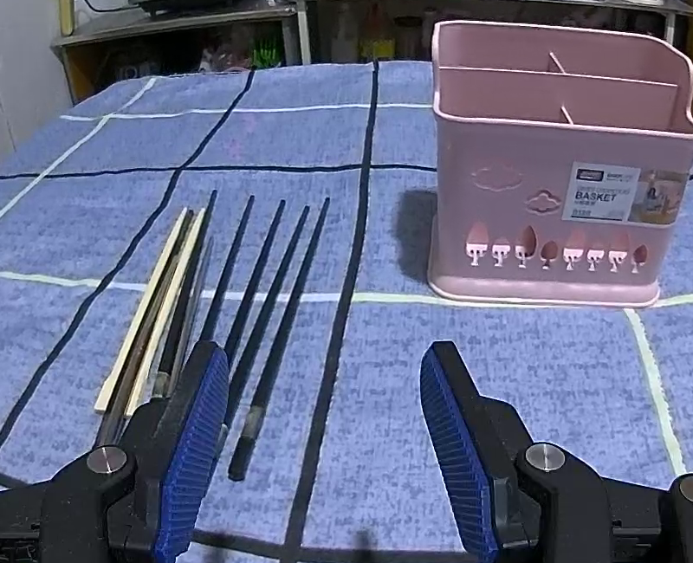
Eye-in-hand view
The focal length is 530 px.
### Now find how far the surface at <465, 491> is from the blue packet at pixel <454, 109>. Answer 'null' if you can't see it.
null

### Find the pink plastic utensil basket. Give the pixel, then the depth in millimetres. Answer 'null' if you can't see it.
<562, 171>, 246 millimetres

